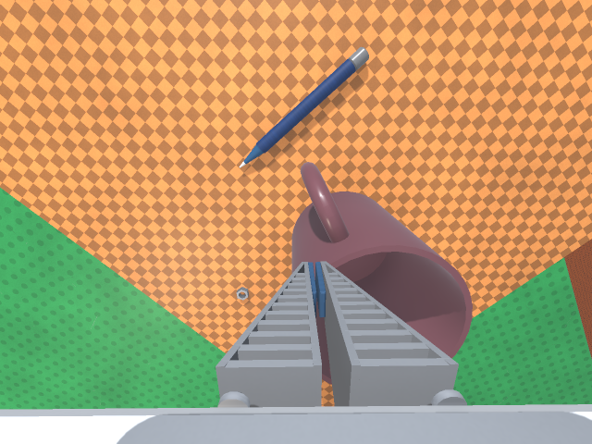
left or right of the gripper, the mug?
right

left or right of the gripper, the nut?
left

left or right of the gripper, point (133, 204)?
left

left or right of the gripper, point (95, 109)?
left

left or right of the gripper, point (8, 154)?
left

